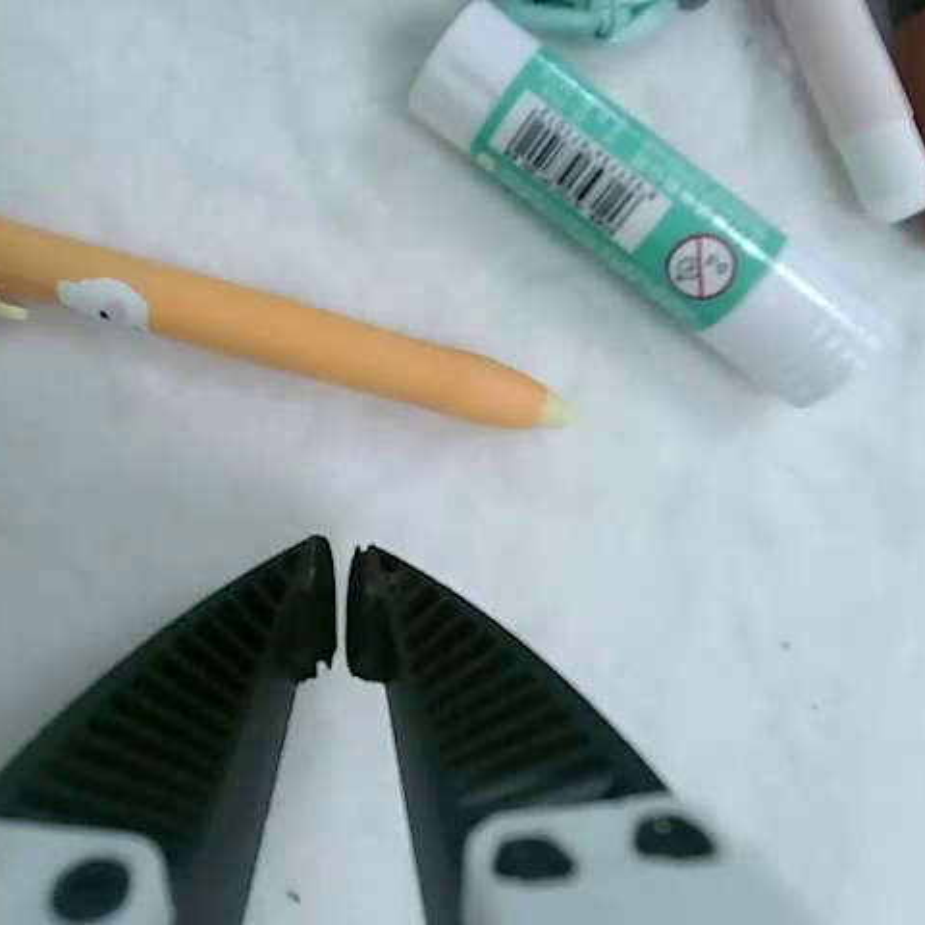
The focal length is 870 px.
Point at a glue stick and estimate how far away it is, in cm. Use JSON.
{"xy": [648, 203], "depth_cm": 14.1}
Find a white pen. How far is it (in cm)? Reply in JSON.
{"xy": [850, 99], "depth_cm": 15.2}
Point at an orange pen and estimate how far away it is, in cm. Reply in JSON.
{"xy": [149, 290], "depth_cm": 13.1}
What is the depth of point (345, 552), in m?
0.146
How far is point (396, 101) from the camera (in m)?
0.153
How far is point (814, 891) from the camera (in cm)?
15.4
